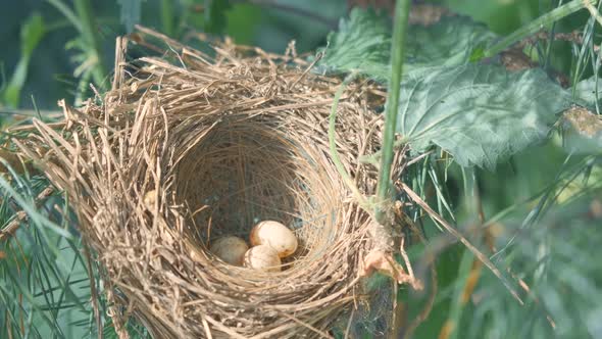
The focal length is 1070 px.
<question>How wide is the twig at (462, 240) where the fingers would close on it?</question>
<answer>2 mm</answer>
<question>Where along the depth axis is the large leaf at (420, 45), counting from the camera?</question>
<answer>432 mm</answer>
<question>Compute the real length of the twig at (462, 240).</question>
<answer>59 mm</answer>
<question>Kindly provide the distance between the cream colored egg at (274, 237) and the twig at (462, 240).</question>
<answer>83 mm</answer>
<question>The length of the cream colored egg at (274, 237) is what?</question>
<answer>18 mm</answer>
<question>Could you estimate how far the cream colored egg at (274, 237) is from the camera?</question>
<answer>411 mm</answer>
